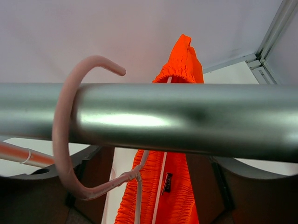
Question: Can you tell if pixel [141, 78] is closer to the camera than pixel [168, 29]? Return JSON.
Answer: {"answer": false}

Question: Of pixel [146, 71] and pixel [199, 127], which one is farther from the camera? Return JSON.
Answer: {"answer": "pixel [146, 71]"}

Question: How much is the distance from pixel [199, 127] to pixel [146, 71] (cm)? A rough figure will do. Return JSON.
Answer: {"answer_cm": 52}

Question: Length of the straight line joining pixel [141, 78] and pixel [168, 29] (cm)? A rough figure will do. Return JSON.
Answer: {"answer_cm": 18}

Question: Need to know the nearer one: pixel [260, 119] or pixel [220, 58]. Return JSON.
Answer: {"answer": "pixel [260, 119]"}

